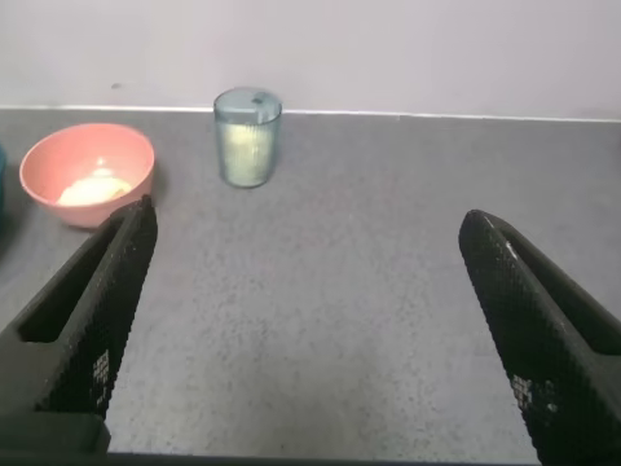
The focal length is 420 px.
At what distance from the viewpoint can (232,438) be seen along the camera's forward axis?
358 millimetres

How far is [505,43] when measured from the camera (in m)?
0.670

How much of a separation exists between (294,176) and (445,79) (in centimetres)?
31.0

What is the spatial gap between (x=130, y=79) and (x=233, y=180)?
243mm

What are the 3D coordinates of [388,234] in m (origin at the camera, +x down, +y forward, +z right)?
(0.003, 0.548, 0.098)

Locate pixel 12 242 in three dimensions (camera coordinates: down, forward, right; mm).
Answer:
(11, 459, -349)

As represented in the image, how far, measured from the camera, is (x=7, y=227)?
0.473 meters

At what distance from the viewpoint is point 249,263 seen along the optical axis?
0.487 metres

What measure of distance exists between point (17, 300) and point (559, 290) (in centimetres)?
48.4

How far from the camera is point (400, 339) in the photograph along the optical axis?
17.61 inches

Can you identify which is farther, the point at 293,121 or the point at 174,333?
the point at 293,121

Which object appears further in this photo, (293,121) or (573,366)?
(293,121)

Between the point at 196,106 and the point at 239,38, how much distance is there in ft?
0.431

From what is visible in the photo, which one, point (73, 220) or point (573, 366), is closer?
point (573, 366)

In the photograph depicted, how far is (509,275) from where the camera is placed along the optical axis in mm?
100

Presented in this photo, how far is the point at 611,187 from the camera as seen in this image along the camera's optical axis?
0.680 m

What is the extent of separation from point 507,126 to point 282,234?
482 millimetres

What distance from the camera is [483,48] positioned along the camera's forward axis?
67.2 centimetres

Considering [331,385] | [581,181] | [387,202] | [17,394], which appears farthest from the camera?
[581,181]

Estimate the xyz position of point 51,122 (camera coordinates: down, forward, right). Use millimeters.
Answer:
(-172, 615, -402)

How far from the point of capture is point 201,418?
1.196 ft

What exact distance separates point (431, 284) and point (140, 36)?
51.5cm

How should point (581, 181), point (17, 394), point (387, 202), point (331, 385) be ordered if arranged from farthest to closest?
point (581, 181)
point (387, 202)
point (331, 385)
point (17, 394)
